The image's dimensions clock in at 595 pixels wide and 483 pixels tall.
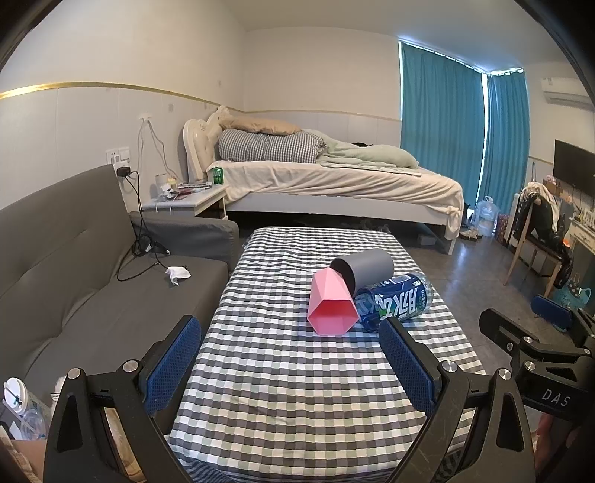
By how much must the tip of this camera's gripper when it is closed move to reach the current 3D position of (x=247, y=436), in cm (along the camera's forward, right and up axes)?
(4.0, -4.0, -14.5)

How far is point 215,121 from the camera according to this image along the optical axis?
1714 millimetres

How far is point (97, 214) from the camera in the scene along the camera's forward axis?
0.674m

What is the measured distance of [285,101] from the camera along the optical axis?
2.458m

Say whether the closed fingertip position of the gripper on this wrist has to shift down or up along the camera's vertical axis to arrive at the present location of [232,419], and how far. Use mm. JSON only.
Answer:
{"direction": "down", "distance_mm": 136}

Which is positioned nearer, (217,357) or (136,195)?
(217,357)

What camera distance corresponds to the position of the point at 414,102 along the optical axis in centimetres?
224.5

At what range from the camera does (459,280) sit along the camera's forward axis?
1255 millimetres

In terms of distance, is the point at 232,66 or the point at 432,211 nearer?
the point at 432,211

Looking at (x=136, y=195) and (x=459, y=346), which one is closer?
(x=459, y=346)

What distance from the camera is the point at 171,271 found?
2.362ft

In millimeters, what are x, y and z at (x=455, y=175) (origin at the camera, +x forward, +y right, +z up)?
(2586, 2480, 1170)

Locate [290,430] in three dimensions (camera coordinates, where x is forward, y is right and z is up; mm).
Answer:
(178, 2, -175)

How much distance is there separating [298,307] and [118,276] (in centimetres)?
80.8

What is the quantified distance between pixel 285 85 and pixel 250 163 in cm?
175.3

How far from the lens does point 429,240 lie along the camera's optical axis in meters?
1.708

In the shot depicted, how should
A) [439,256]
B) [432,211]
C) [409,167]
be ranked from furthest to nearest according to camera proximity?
[409,167]
[439,256]
[432,211]

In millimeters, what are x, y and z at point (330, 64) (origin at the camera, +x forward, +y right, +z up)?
(2163, 534, 2459)

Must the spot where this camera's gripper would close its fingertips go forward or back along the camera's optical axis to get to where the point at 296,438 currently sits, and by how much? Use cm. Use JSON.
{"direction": "forward", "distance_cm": 3.8}

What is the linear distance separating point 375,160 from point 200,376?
209.4 cm

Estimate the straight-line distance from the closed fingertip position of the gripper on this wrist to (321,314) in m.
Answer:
0.167

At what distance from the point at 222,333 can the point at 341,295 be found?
0.559 ft

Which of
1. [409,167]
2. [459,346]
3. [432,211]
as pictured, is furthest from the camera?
[409,167]

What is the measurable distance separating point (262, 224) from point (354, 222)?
0.791 metres

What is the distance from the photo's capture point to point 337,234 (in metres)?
0.606

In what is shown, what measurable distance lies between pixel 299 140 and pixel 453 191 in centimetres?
122.3

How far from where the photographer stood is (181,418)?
17.7cm
